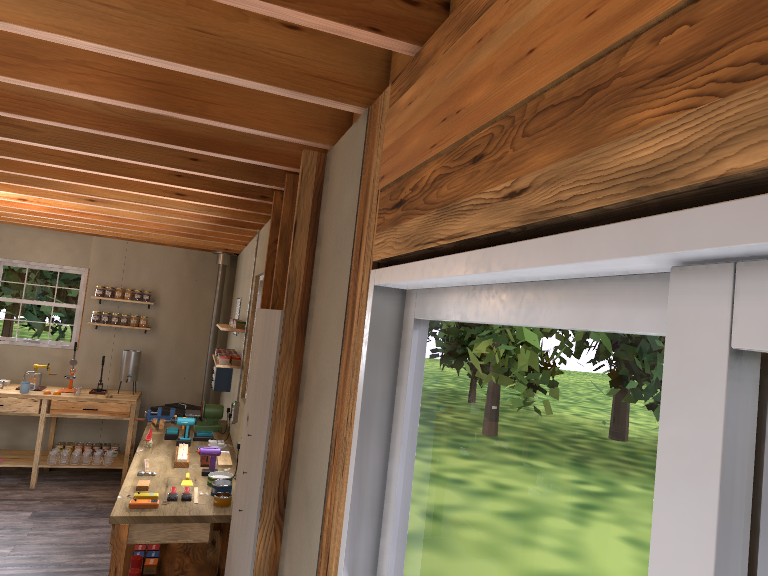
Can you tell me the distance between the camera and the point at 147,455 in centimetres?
365.6

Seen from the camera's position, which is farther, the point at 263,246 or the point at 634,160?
the point at 263,246

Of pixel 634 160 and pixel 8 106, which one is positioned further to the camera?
pixel 8 106

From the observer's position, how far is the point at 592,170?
0.621 metres

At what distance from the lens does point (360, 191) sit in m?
1.572

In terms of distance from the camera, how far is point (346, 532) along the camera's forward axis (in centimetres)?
129.4

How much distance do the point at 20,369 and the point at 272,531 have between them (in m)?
5.134

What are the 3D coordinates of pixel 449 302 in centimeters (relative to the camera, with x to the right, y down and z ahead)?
(13.3, 3.0, 111.6)

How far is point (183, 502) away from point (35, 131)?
192.7 centimetres

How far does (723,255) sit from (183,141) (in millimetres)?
2127

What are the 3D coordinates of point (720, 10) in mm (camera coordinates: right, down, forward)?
(297, -245, 484)

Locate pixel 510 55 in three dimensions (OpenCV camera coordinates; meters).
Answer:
(0.190, -0.349, 0.822)

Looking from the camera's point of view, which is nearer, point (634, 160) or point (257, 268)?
point (634, 160)

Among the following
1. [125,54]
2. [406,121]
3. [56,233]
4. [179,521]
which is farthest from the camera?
[56,233]

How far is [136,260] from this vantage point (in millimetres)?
6184

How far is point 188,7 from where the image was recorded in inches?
57.18

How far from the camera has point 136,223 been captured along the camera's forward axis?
4753mm

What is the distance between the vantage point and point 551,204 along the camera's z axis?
68.7 centimetres

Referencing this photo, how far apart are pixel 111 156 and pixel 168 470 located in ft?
6.377

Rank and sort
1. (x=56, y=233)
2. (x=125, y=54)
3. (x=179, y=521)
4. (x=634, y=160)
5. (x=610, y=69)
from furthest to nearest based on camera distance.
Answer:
(x=56, y=233) > (x=179, y=521) > (x=125, y=54) > (x=610, y=69) > (x=634, y=160)

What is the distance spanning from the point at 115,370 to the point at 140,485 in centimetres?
353.2

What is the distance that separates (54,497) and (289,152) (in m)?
4.619

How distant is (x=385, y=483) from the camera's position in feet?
4.348
